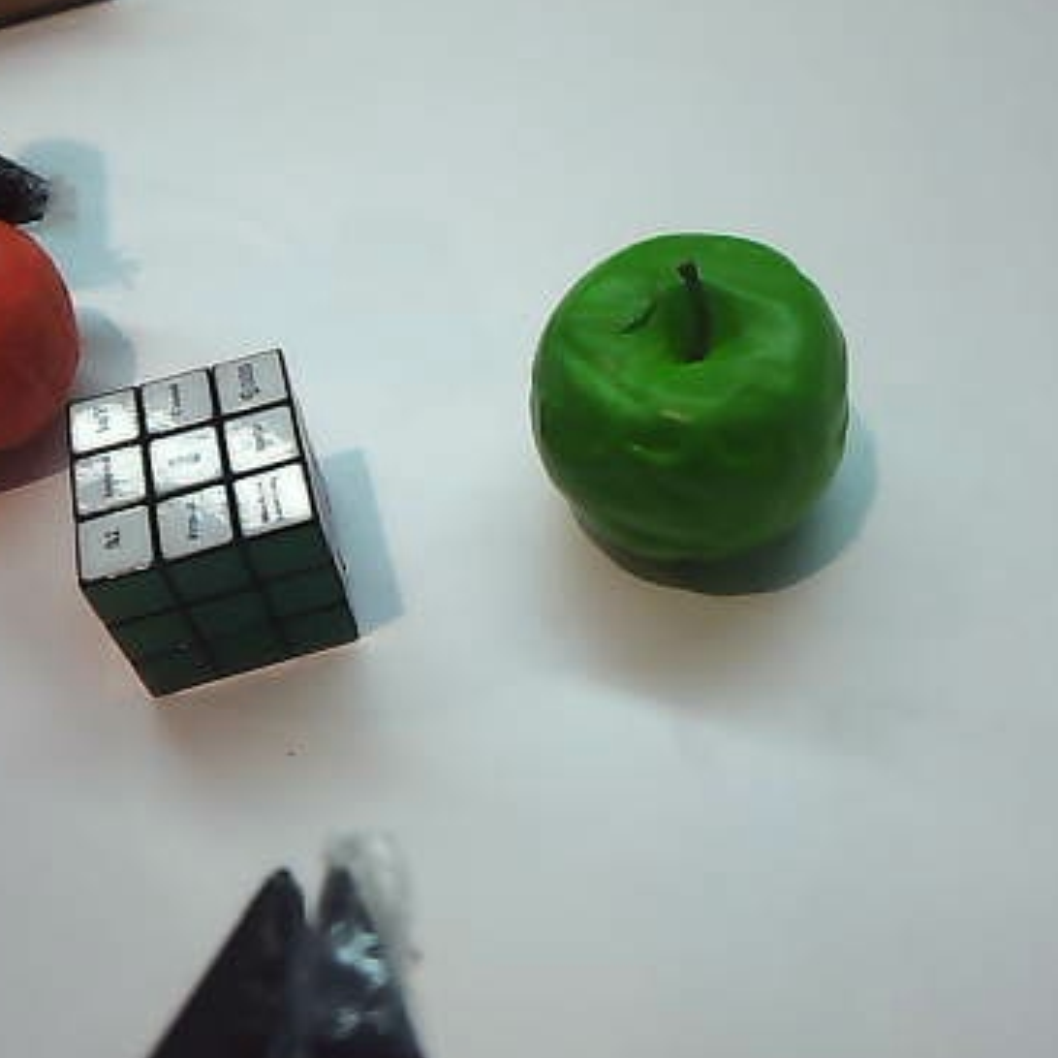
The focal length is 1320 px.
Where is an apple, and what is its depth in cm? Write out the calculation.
Location: (693, 414)
Edge pixels: (690, 233), (690, 562)
Span in pixels = 562 − 233 = 329 px
Real span ≈ 8.2 cm
Depth = focal length × real span ÷ span in pixels = 1320 × 8.2 ÷ 329 = 32.9 cm
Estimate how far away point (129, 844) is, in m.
0.324
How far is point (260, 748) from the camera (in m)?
0.335
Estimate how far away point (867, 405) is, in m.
0.376
